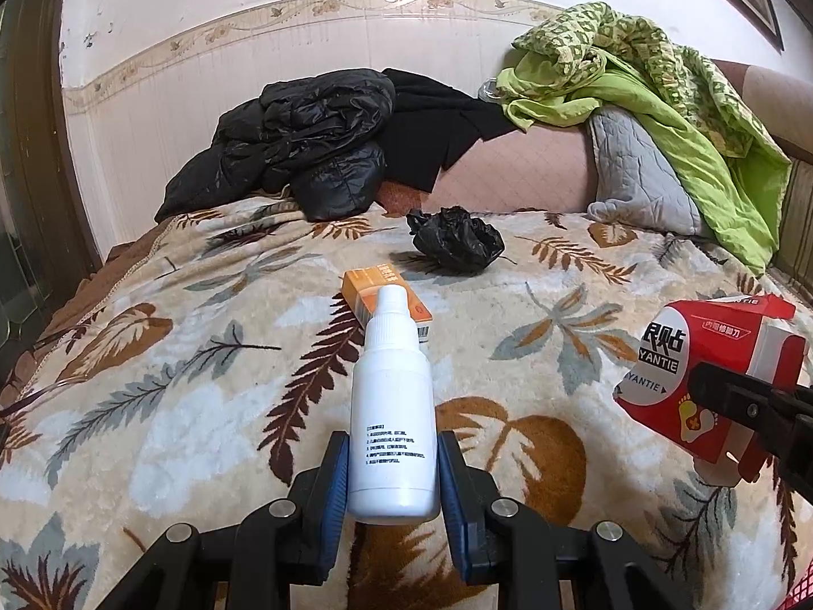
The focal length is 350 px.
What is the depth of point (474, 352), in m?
0.267
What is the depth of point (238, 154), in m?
0.544
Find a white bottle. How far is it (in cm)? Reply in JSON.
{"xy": [394, 487], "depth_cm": 9.4}
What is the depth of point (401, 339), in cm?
12.9
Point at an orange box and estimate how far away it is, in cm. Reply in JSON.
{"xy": [362, 281], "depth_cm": 31.4}
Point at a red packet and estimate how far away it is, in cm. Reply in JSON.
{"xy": [656, 381], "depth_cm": 13.3}
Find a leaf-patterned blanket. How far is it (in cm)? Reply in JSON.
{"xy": [211, 366], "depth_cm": 24.5}
